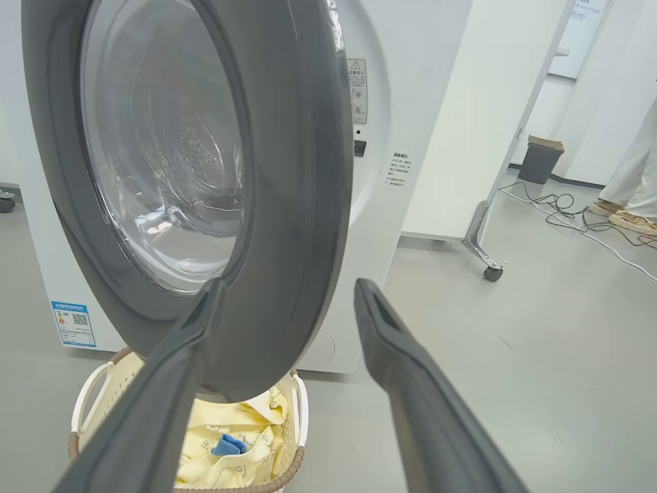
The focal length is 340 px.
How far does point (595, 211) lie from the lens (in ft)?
7.86

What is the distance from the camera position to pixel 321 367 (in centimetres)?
68.4

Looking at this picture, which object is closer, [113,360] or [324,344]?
[113,360]

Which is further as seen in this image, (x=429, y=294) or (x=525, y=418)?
(x=429, y=294)

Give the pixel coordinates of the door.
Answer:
(289, 171)

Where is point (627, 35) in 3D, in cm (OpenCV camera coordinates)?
(218.8, -154.6, 258.2)

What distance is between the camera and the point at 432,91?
452 millimetres

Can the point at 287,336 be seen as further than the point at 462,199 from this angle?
No

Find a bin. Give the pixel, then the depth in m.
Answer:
(539, 161), 3.067 m

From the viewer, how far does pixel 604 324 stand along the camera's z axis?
1.14m

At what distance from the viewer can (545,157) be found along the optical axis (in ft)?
9.98

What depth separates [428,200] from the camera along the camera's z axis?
127.7 centimetres

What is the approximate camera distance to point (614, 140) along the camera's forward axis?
3.00 m

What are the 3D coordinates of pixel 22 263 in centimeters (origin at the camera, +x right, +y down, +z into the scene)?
(-83.7, 4.8, 81.7)

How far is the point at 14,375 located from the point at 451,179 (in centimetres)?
131.8

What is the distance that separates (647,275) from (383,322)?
6.538 feet

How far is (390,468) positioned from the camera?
57.9cm

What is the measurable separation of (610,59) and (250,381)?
364.8 cm

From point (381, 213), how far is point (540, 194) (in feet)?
8.48
